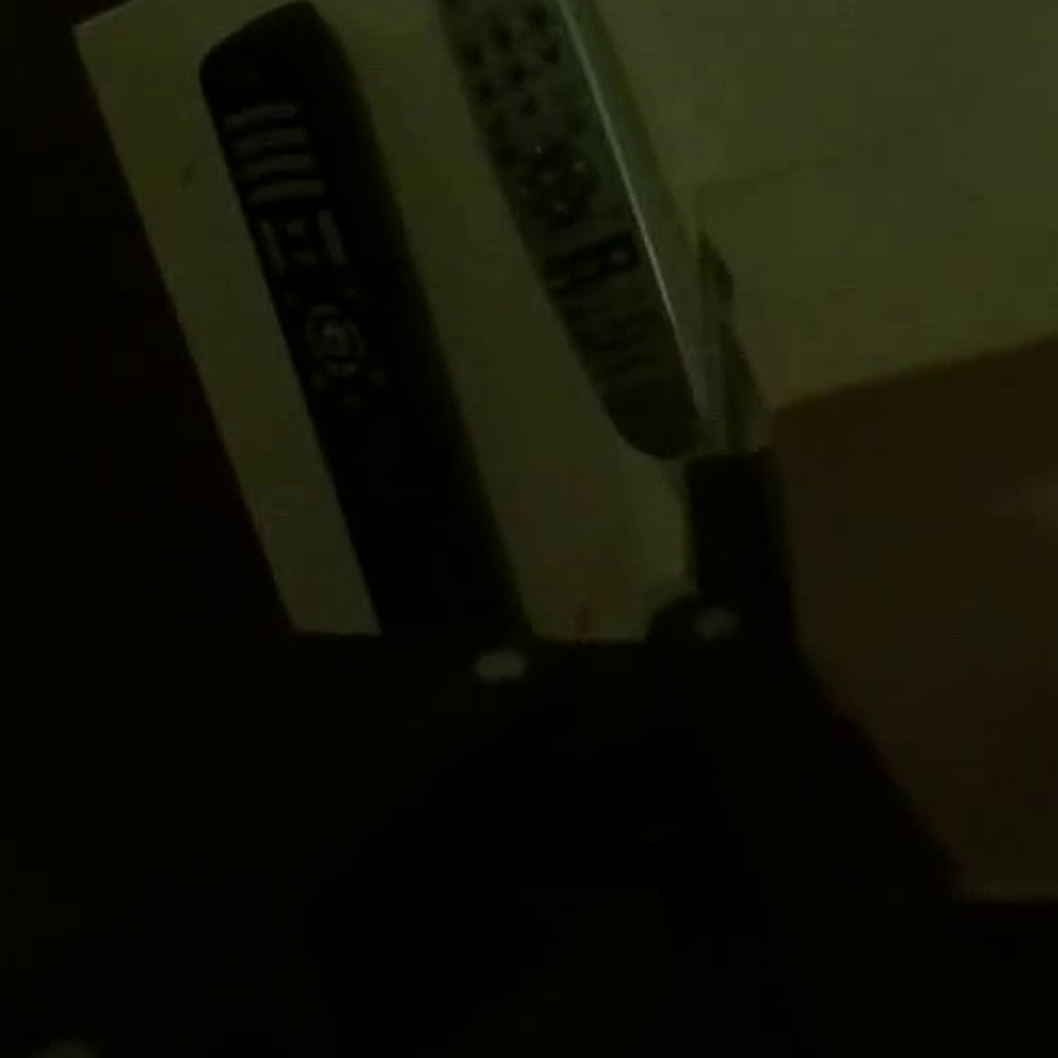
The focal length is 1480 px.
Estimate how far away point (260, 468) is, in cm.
59.8
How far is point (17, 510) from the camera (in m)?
0.55
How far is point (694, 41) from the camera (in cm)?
40.9
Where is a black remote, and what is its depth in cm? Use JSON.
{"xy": [335, 311], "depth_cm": 49.9}
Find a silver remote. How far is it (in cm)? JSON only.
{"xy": [555, 170], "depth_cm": 42.7}
